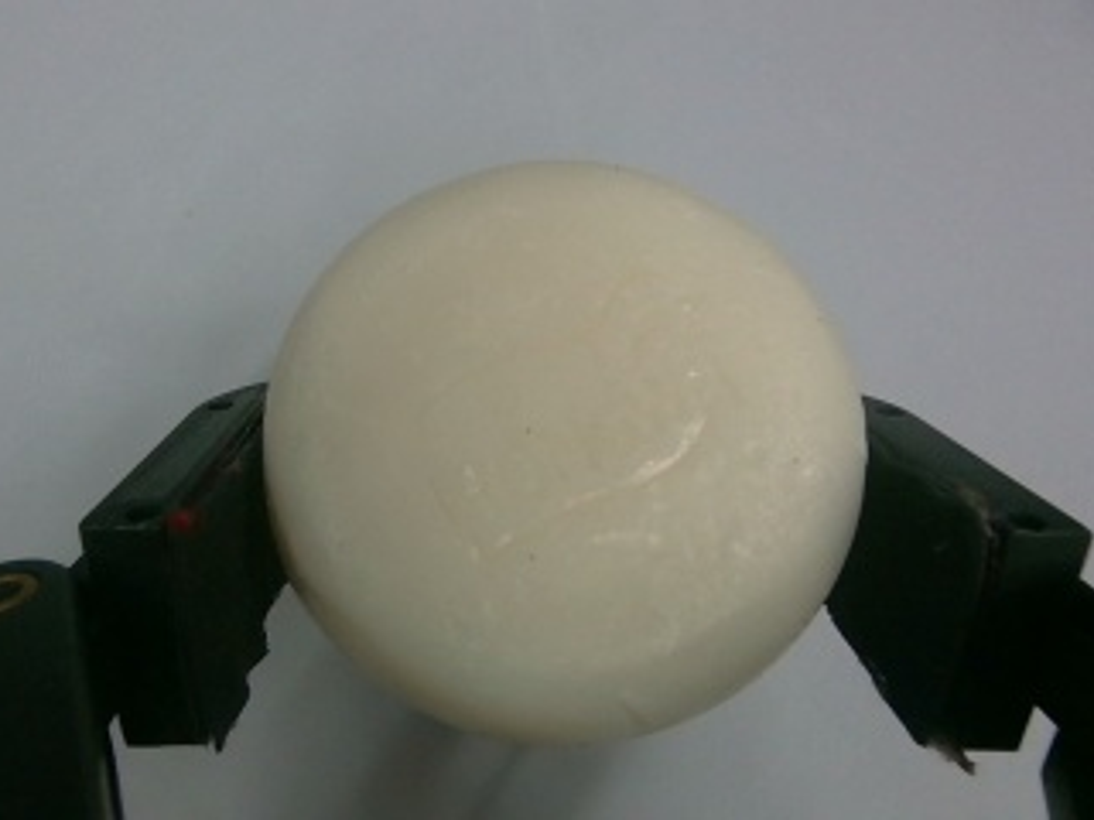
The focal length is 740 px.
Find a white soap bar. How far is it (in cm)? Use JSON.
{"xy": [562, 421], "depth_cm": 7.3}
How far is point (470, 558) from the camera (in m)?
0.071
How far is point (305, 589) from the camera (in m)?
0.076
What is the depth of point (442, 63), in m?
0.185
